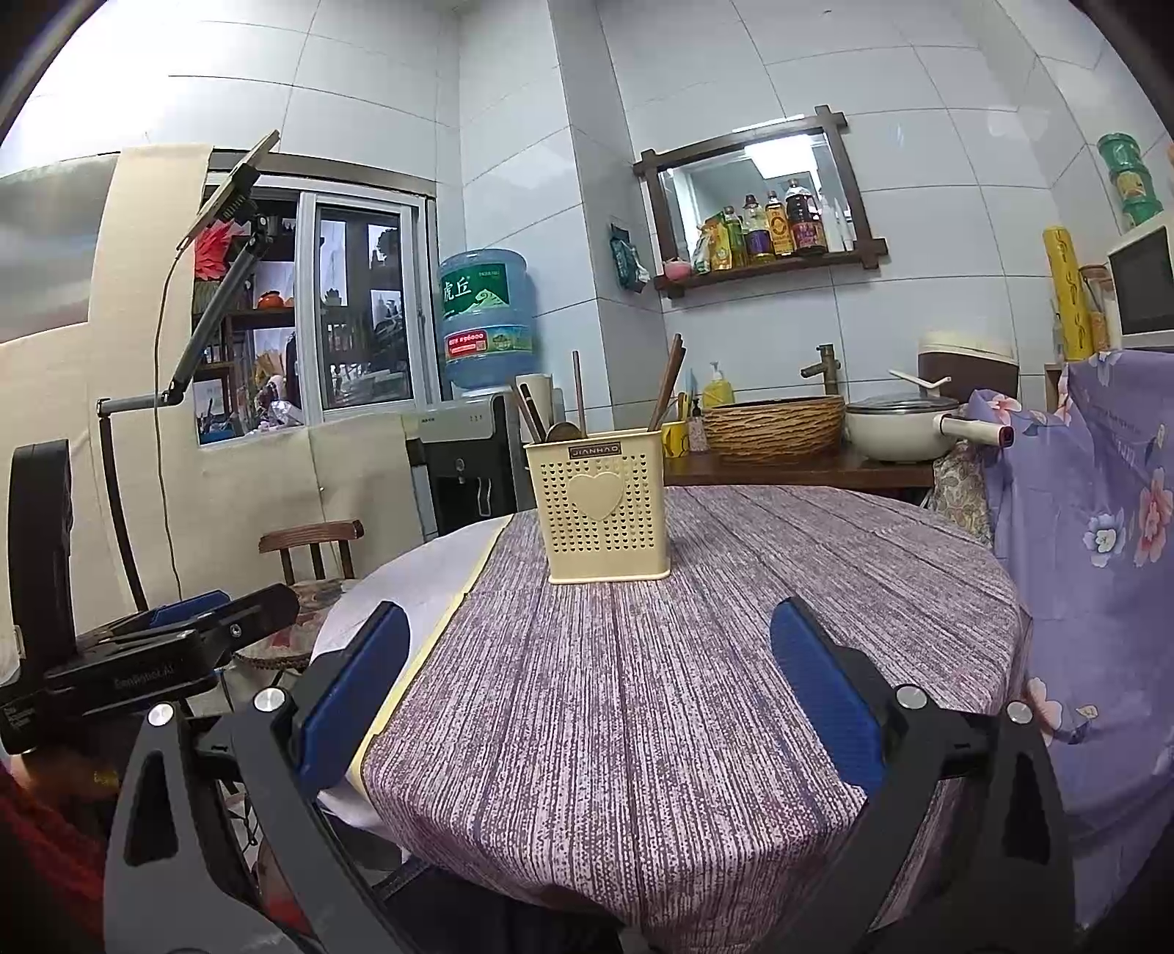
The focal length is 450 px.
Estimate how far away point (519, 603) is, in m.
0.447
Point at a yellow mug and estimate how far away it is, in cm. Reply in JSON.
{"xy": [674, 435], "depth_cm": 135.6}
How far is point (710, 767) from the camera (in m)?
0.194
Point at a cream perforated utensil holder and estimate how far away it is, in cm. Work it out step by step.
Pixel: (601, 485)
Opposite edges: (538, 512), (663, 502)
Span in pixels = √((663 - 538)² + (512 - 502)²) = 125 px
True span ≈ 13.1 cm
Distance from the camera = focal length · true span / span in pixels = 450 · 13.1 / 125 = 47.2 cm
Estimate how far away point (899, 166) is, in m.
0.889
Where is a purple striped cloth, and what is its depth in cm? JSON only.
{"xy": [617, 746], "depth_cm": 22.3}
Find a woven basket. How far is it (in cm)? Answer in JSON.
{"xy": [760, 432], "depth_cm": 95.8}
